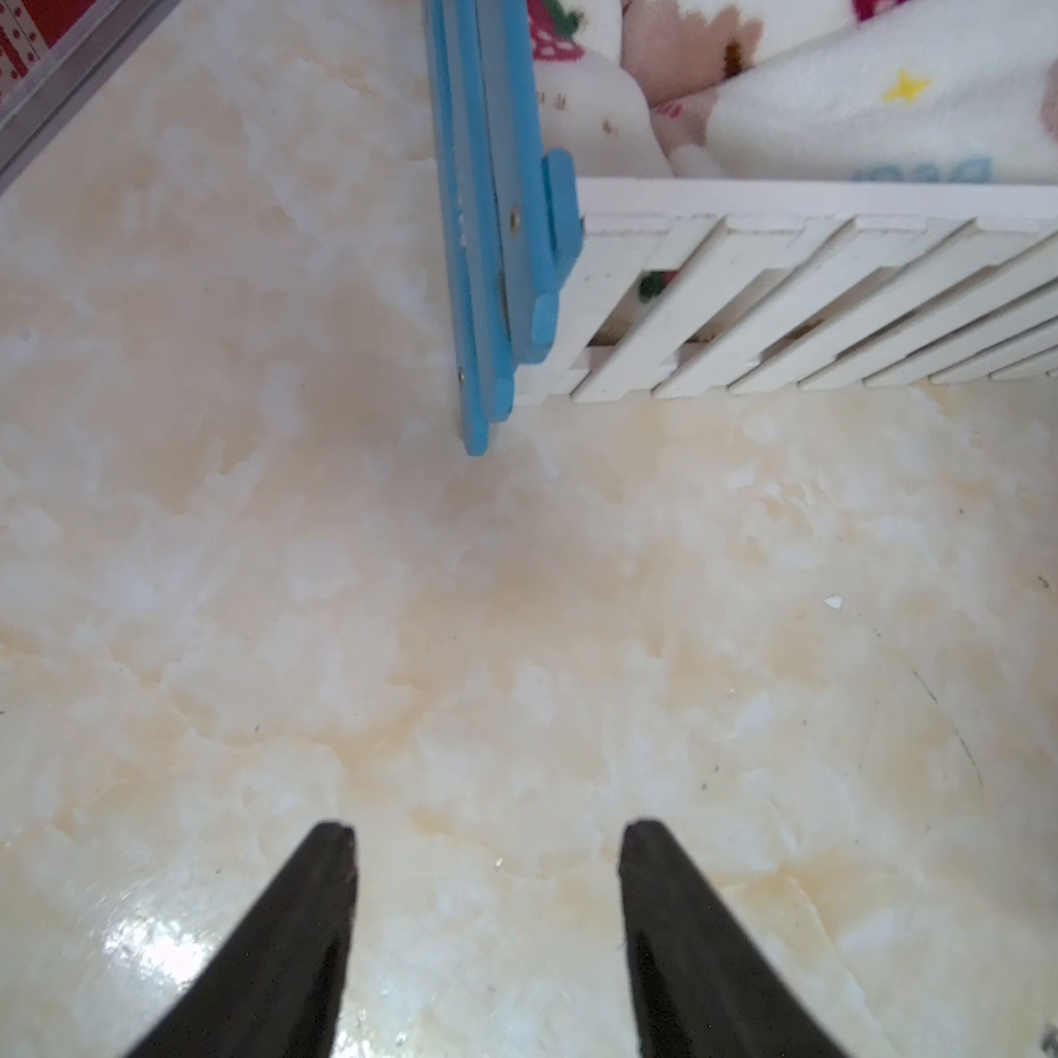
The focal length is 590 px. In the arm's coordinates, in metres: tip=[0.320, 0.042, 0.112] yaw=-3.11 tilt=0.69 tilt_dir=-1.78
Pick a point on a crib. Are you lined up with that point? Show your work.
Crib: at (828, 284)
Going straight down, the gripper lands at: (422, 752)
Gap right in the image ≈ 0.096 m
Gap up in the image ≈ 0.118 m
Image right, in the arm's axes = (cos(yaw), sin(yaw)) = (cos(-3.11), sin(-3.11)) = (-1.000, -0.032)
Image up, in the arm's axes = (-sin(yaw), cos(yaw)) = (0.032, -1.000)
Move = gap right × image right + gap up × image up = 0.096 × (-1.000, -0.032) + 0.118 × (0.032, -1.000) = (-0.092, -0.121) m
New position = tip + move = (0.320, 0.042) + (-0.092, -0.121) = (0.228, -0.079) m
Length of the move = √((-0.092)² + (-0.121)²) = 0.152 m
Lined up (within 0.02 m)? 0.152 ≥ 0.02, so no
